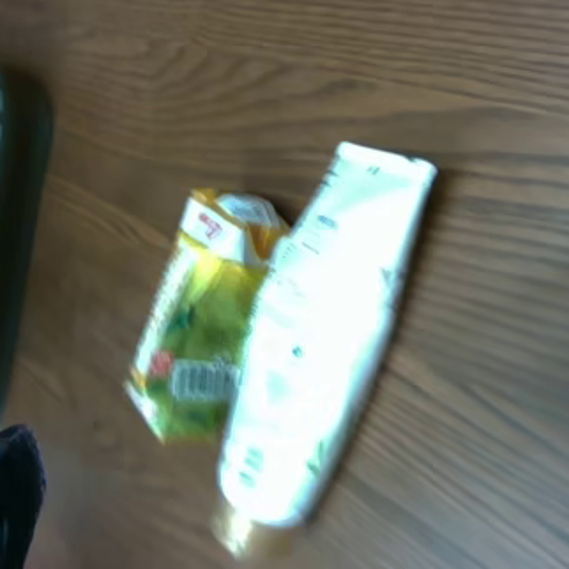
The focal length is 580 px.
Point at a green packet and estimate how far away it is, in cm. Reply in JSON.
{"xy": [181, 384], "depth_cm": 30.3}
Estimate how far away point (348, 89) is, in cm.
29.9
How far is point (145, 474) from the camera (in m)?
0.40
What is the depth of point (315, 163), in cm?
31.2
